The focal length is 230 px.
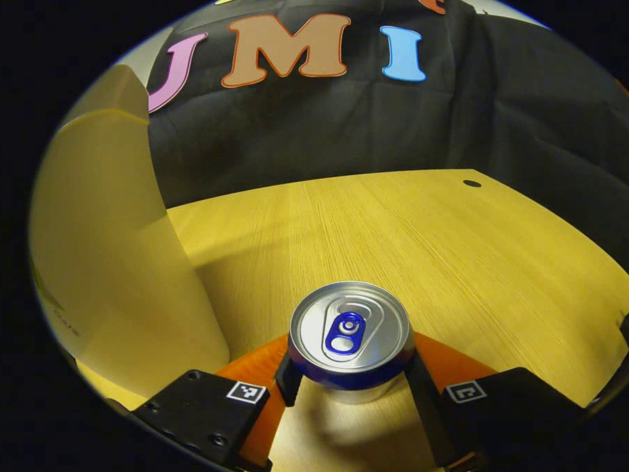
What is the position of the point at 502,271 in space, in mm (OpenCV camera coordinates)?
(246, 54, 207)

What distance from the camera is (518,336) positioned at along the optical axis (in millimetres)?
127

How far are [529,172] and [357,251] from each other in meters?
0.610

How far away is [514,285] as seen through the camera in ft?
0.600

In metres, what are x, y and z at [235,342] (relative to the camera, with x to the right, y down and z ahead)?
(-0.086, 0.120, 0.190)

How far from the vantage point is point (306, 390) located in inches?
5.46

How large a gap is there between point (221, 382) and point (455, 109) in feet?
2.739

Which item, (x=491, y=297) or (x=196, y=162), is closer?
(x=491, y=297)

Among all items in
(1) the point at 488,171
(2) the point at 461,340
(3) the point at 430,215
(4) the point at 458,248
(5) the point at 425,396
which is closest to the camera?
(5) the point at 425,396

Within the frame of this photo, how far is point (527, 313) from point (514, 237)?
0.186 m

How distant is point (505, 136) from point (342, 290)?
77.4 centimetres

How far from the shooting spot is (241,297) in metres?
0.246

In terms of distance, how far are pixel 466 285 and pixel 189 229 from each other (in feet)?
1.646

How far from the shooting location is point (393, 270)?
24.8cm

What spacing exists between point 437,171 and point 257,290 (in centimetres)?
60.4

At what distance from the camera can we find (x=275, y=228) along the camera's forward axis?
0.369 m

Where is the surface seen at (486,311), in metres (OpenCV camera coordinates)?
(0.180, 0.094, 0.168)

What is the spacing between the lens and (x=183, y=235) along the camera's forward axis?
0.396m

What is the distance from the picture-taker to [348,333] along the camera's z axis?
3.66 inches

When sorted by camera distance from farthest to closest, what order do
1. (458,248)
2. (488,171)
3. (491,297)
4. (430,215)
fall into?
(488,171) → (430,215) → (458,248) → (491,297)

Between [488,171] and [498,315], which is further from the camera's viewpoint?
[488,171]

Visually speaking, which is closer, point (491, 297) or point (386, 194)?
point (491, 297)

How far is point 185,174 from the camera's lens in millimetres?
514
